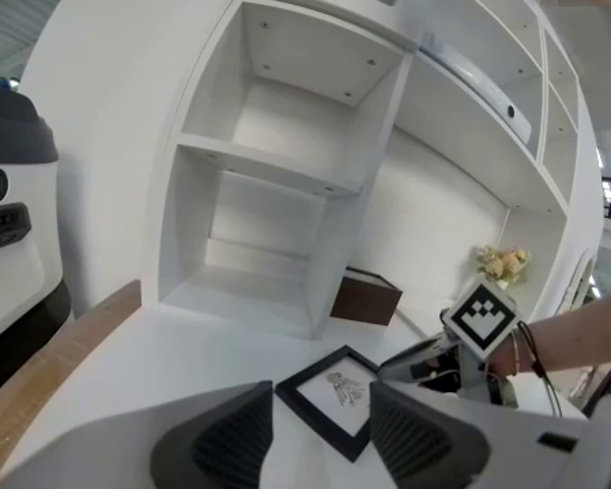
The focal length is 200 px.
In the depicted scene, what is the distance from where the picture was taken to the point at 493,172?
45.6 cm

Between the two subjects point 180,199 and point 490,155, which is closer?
point 180,199

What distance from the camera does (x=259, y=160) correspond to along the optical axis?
262mm

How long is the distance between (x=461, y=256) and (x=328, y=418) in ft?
2.305

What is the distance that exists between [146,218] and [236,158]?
14.8 centimetres

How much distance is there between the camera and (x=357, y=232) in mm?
293

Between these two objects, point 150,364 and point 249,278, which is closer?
point 150,364

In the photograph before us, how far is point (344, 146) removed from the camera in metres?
0.465

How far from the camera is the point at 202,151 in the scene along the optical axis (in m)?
0.276

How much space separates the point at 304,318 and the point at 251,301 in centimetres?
10.6

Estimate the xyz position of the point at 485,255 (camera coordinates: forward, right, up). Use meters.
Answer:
(0.555, 0.610, -0.014)

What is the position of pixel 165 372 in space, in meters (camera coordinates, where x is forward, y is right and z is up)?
(0.176, -0.158, -0.131)

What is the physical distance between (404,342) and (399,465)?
15.81 inches

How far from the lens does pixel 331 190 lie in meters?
0.330

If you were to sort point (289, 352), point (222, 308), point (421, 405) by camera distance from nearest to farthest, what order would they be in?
point (421, 405), point (289, 352), point (222, 308)

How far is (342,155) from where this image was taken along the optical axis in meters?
0.466

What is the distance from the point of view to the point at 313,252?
1.592 feet

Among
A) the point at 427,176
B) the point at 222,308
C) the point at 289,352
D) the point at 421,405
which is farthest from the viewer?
the point at 427,176

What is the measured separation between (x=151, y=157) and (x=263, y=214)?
308 millimetres

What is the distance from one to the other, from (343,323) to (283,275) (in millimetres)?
202

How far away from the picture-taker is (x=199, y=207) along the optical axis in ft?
1.289

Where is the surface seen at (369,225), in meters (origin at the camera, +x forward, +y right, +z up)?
(0.546, 0.173, 0.055)

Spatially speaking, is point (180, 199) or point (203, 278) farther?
point (203, 278)
